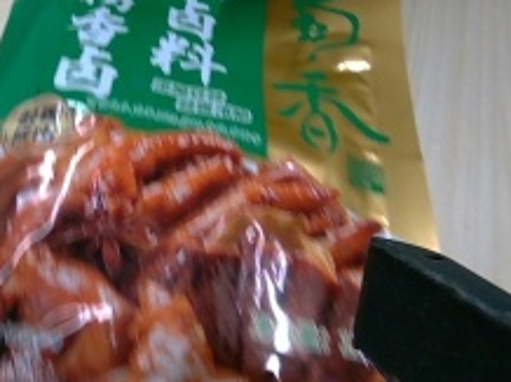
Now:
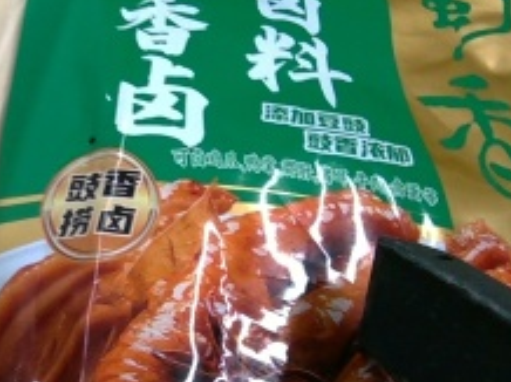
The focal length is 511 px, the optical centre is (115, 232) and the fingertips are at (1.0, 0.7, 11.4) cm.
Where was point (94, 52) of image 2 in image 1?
[50, 41]
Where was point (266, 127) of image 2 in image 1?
[152, 92]
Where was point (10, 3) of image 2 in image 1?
[4, 10]
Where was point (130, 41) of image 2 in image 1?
[73, 35]
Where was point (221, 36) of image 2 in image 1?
[137, 36]
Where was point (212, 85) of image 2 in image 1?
[122, 65]
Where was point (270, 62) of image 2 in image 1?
[168, 54]
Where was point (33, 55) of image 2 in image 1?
[11, 40]
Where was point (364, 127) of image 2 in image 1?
[222, 97]
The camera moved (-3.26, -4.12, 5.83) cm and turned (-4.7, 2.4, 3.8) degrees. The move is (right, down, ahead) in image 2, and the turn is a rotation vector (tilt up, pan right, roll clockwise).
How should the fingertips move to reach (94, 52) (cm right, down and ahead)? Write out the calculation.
Same point in image 1: (50, 41)
Lens distortion: small
With the camera's turn undone = (50, 41) rotated by (4.7, -2.4, -3.8) degrees = (11, -4)
Disparity in x = 11 - 94 = -83 px
Pixels from centre = 11 - 115 = -104 px
Depth = (focal length · move right - pixels from centre · move ahead) / disparity = (511 · (-3.26) - (-104) · 5.83) / (-83) = (-1665.86 - (-606.32)) / (-83) = -1059.54 / (-83) = 12.8 cm
Right of the camera = (x - centre x) · depth / focal length = (94 - 115) · 12.8 / 511 = -0.5 cm
Down from the camera = (y - centre y) · depth / focal length = (52 - 232) · 12.8 / 511 = -4.5 cm
Offset = (right, down, depth) - fingertips = (-0.5, -4.5, 12.8) - (1.0, 0.7, 11.4) = (-1.5, -5.2, 1.4) cm
Between the fingers? no
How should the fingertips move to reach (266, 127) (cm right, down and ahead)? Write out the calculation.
Same point in image 1: (152, 92)
Lens distortion: small
With the camera's turn undone = (152, 92) rotated by (4.7, -2.4, -3.8) degrees = (120, 45)
Disparity in x = 120 - 266 = -146 px
Pixels from centre = 120 - 115 = 5 px
Depth = (focal length · move right - pixels from centre · move ahead) / disparity = (511 · (-3.26) - 5 · 5.83) / (-146) = (-1665.86 - 29.15) / (-146) = -1695.01 / (-146) = 11.6 cm
Right of the camera = (x - centre x) · depth / focal length = (266 - 115) · 11.6 / 511 = 3.4 cm
Down from the camera = (y - centre y) · depth / focal length = (127 - 232) · 11.6 / 511 = -2.4 cm
Offset = (right, down, depth) - fingertips = (3.4, -2.4, 11.6) - (1.0, 0.7, 11.4) = (2.4, -3.1, 0.2) cm
Between the fingers? no
